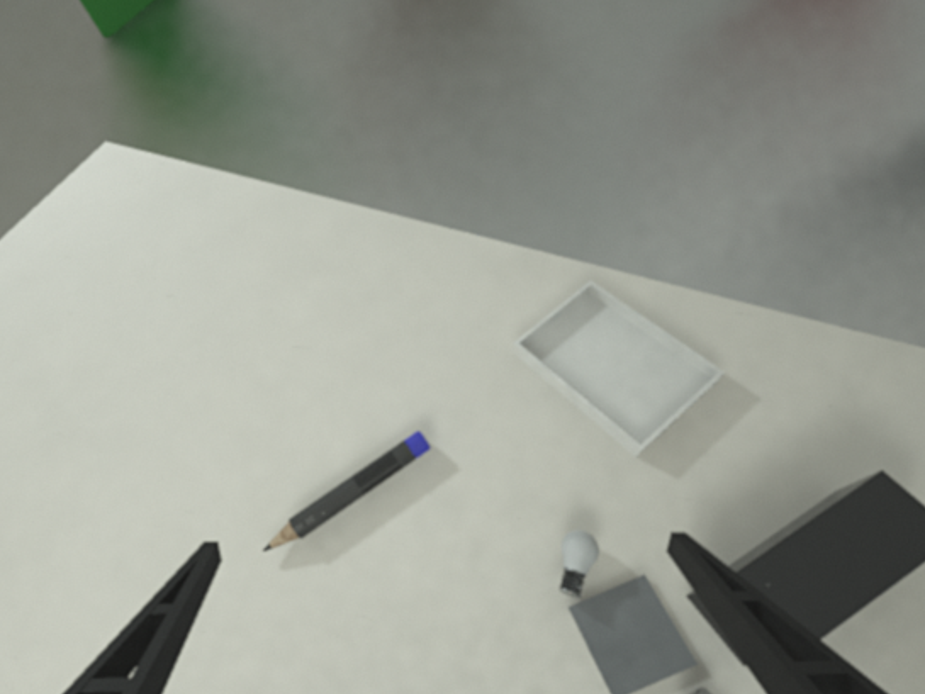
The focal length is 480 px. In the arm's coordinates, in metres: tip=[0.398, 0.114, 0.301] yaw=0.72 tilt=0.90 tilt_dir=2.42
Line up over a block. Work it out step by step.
Block: pixel (840, 554)
Where the gripper would land if it went straight down: (477, 609)
Error right in the image ≈ 0.196 m
Error up in the image ≈ 0.018 m
Image right, in the arm's axes = (cos(yaw), sin(yaw)) = (cos(0.72), sin(0.72)) = (0.752, 0.659)
Image up, in the arm's axes = (-sin(yaw), cos(yaw)) = (-0.659, 0.752)
Move = error right × image right + error up × image up = 0.196 × (0.752, 0.659) + 0.018 × (-0.659, 0.752) = (0.136, 0.143) m
New position = tip + move = (0.398, 0.114) + (0.136, 0.143) = (0.534, 0.257) m
Distance to move = √(0.136² + 0.143²) = 0.197 m
Lined up before the move (within 0.02 m)? 0.197 ≥ 0.02, so no
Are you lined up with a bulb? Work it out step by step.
Bulb: pixel (577, 560)
Where the gripper would land if it went straight down: (477, 609)
Error right in the image ≈ 0.064 m
Error up in the image ≈ 0.025 m
Image right, in the arm's axes = (cos(yaw), sin(yaw)) = (cos(0.72), sin(0.72)) = (0.752, 0.659)
Image up, in the arm's axes = (-sin(yaw), cos(yaw)) = (-0.659, 0.752)
Move = error right × image right + error up × image up = 0.064 × (0.752, 0.659) + 0.025 × (-0.659, 0.752) = (0.032, 0.061) m
New position = tip + move = (0.398, 0.114) + (0.032, 0.061) = (0.430, 0.175) m
Distance to move = √(0.032² + 0.061²) = 0.069 m
Lined up (within 0.02 m)? 0.069 ≥ 0.02, so no
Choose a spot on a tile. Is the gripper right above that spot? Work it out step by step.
Tile: pixel (632, 637)
Where the gripper would land if it went straight down: (477, 609)
Error right in the image ≈ 0.090 m
Error up in the image ≈ -0.018 m
Image right, in the arm's axes = (cos(yaw), sin(yaw)) = (cos(0.72), sin(0.72)) = (0.752, 0.659)
Image up, in the arm's axes = (-sin(yaw), cos(yaw)) = (-0.659, 0.752)
Move = error right × image right + error up × image up = 0.090 × (0.752, 0.659) + (-0.018) × (-0.659, 0.752) = (0.080, 0.046) m
New position = tip + move = (0.398, 0.114) + (0.080, 0.046) = (0.478, 0.160) m
Distance to move = √(0.080² + 0.046²) = 0.092 m
Lined up (within 0.02 m)? 0.092 ≥ 0.02, so no
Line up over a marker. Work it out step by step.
Marker: pixel (352, 489)
Where the gripper would land if it went straight down: (477, 609)
Error right in the image ≈ -0.083 m
Error up in the image ≈ 0.080 m
Image right, in the arm's axes = (cos(yaw), sin(yaw)) = (cos(0.72), sin(0.72)) = (0.752, 0.659)
Image up, in the arm's axes = (-sin(yaw), cos(yaw)) = (-0.659, 0.752)
Move = error right × image right + error up × image up = -0.083 × (0.752, 0.659) + 0.080 × (-0.659, 0.752) = (-0.115, 0.005) m
New position = tip + move = (0.398, 0.114) + (-0.115, 0.005) = (0.283, 0.119) m
Distance to move = √((-0.115)² + 0.005²) = 0.115 m
Lined up before the move (within 0.02 m)? 0.115 ≥ 0.02, so no
